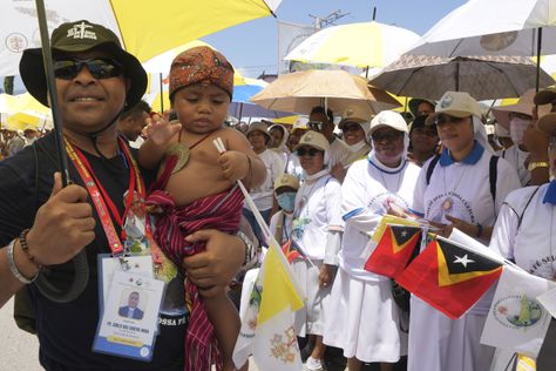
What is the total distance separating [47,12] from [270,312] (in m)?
1.65

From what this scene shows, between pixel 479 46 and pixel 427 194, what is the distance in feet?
5.28

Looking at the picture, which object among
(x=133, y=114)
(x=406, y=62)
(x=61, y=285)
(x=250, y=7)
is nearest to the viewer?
(x=61, y=285)

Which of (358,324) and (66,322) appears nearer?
(66,322)

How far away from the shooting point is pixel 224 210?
179 cm

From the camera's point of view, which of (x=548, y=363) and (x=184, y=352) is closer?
(x=184, y=352)

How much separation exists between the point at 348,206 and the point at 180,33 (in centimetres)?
242

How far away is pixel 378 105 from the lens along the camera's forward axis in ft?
23.5

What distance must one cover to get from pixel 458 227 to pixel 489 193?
1.09 ft

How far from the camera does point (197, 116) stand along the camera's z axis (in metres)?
1.91

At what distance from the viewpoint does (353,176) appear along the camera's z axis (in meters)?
4.37

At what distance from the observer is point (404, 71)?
5.55 meters

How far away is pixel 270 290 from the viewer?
5.78 feet

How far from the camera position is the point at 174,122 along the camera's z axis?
1.98 meters

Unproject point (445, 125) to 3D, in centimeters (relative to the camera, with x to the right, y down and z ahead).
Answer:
(120, -43, 356)

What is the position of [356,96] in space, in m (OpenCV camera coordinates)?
(0.87, -0.99, 5.51)

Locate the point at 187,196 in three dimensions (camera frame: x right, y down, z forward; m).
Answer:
(-0.33, 0.04, 1.77)

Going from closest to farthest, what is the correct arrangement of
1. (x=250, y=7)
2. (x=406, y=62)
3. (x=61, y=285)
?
(x=61, y=285) → (x=250, y=7) → (x=406, y=62)

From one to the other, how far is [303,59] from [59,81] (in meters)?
4.15

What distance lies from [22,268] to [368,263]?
2069 millimetres

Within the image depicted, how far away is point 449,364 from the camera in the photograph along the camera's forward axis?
3486 millimetres

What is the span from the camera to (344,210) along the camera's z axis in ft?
14.3

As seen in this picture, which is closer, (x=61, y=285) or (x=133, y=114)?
(x=61, y=285)
